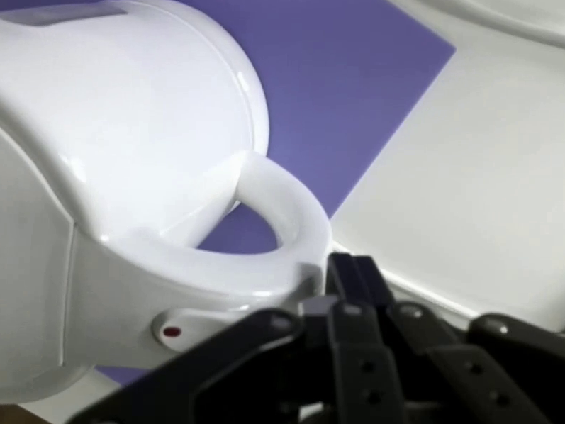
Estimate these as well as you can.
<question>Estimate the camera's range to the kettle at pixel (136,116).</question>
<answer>It's 16.6 centimetres away.</answer>
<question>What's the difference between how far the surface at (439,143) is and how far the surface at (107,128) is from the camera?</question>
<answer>Close to 13.6 centimetres.</answer>
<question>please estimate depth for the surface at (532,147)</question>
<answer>The depth is 27.8 centimetres.</answer>
